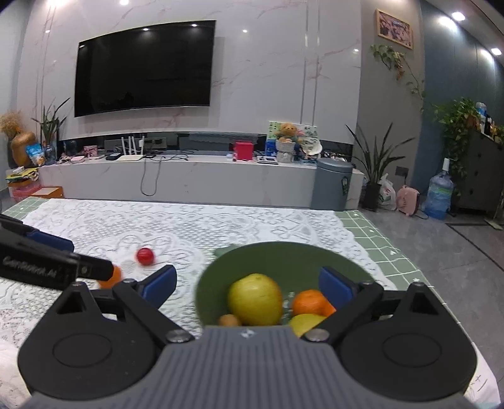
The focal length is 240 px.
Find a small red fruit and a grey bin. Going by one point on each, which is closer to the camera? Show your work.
Small red fruit: pixel (145, 256), depth ≈ 35.5 cm
Grey bin: pixel (331, 185), depth ≈ 145.2 cm
Comparison: 35.5 < 145.2
Closer: small red fruit
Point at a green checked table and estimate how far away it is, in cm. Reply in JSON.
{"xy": [377, 239], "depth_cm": 49.9}
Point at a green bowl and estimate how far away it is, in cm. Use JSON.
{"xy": [283, 254], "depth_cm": 30.6}
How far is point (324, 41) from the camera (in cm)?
147.7
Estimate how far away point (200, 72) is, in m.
1.477
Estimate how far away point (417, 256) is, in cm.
118.3
